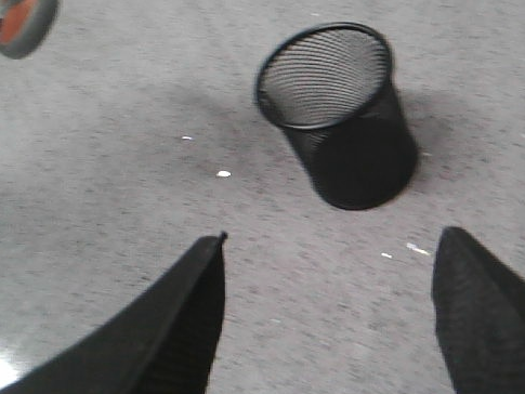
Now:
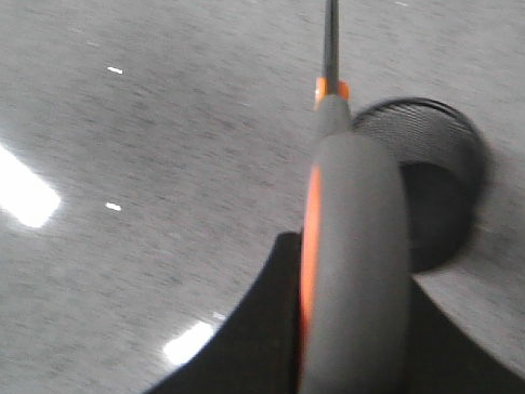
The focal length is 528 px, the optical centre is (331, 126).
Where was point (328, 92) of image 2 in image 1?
moved
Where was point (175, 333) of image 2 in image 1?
hidden
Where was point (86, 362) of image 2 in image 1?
hidden
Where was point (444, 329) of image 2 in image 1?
on the gripper
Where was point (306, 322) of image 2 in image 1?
on the gripper
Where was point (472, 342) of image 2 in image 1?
on the gripper
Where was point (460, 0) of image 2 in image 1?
[362, 0]
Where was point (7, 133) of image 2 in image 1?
out of view
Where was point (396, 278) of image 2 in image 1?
on the gripper
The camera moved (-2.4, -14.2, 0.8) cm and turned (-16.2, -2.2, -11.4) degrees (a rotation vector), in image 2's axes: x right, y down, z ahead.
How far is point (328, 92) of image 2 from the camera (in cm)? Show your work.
Same point in image 1: it moved, so can't triangulate
Depth by eye ≈ 14.5 cm
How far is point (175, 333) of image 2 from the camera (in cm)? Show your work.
Same point in image 1: hidden, so can't triangulate
Depth by eye ≈ 37.3 cm
